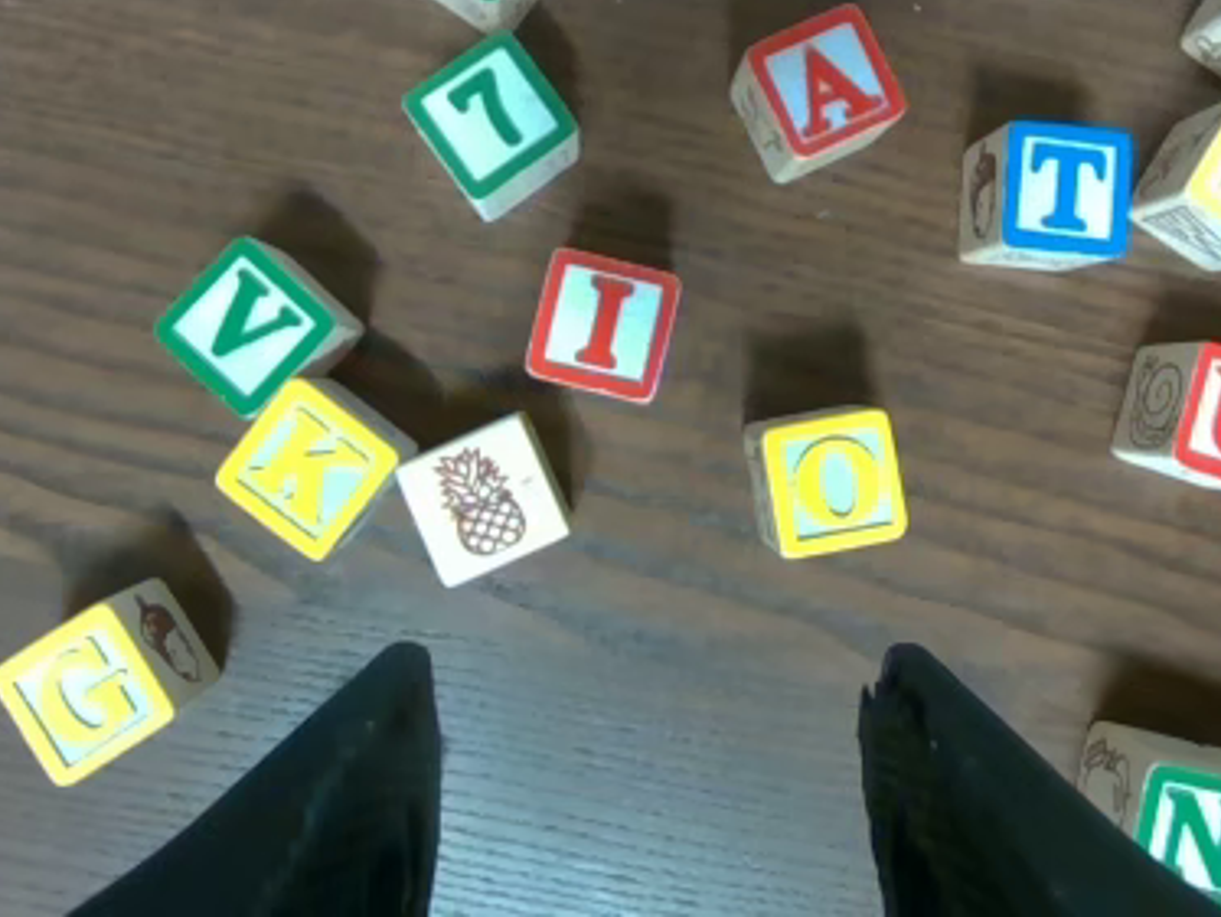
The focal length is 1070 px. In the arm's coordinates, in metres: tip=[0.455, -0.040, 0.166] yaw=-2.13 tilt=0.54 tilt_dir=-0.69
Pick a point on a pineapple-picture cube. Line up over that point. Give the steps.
Pineapple-picture cube: at (481, 487)
Where the gripper would land: (587, 522)
Offset right in the picture ~ -0.024 m
Offset up in the picture ~ 0.011 m
Picture right, in the arm's axes = (cos(yaw), sin(yaw)) = (cos(-2.13), sin(-2.13)) = (-0.531, -0.848)
Picture up, in the arm's axes = (-sin(yaw), cos(yaw)) = (0.848, -0.531)
Move = offset right * picture right + offset up * picture up = -0.024 * (-0.531, -0.848) + 0.011 * (0.848, -0.531) = (0.022, 0.015) m
Target = tip + move = (0.455, -0.040) + (0.022, 0.015) = (0.477, -0.025) m
Distance to move = sqrt(0.022**2 + 0.015**2) = 0.027 m
Lined up before the move (within 0.02 m)? 0.027 >= 0.02, so no
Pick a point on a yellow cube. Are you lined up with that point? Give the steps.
Yellow cube: at (315, 461)
Where the gripper would land: (587, 522)
Offset right in the picture ~ -0.061 m
Offset up in the picture ~ 0.016 m
Picture right, in the arm's axes = (cos(yaw), sin(yaw)) = (cos(-2.13), sin(-2.13)) = (-0.531, -0.848)
Picture up, in the arm's axes = (-sin(yaw), cos(yaw)) = (0.848, -0.531)
Move = offset right * picture right + offset up * picture up = -0.061 * (-0.531, -0.848) + 0.016 * (0.848, -0.531) = (0.046, 0.043) m
Target = tip + move = (0.455, -0.040) + (0.046, 0.043) = (0.501, 0.003) m
Distance to move = sqrt(0.046**2 + 0.043**2) = 0.063 m
Lined up (within 0.02 m)? 0.063 >= 0.02, so no
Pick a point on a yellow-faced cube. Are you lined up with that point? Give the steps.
Yellow-faced cube: at (827, 487)
Where the gripper would land: (587, 522)
Offset right in the picture ~ 0.053 m
Offset up in the picture ~ 0.011 m
Picture right, in the arm's axes = (cos(yaw), sin(yaw)) = (cos(-2.13), sin(-2.13)) = (-0.531, -0.848)
Picture up, in the arm's axes = (-sin(yaw), cos(yaw)) = (0.848, -0.531)
Move = offset right * picture right + offset up * picture up = 0.053 * (-0.531, -0.848) + 0.011 * (0.848, -0.531) = (-0.019, -0.051) m
Target = tip + move = (0.455, -0.040) + (-0.019, -0.051) = (0.436, -0.091) m
Distance to move = sqrt((-0.019)**2 + (-0.051)**2) = 0.054 m
Lined up (within 0.02 m)? 0.054 >= 0.02, so no
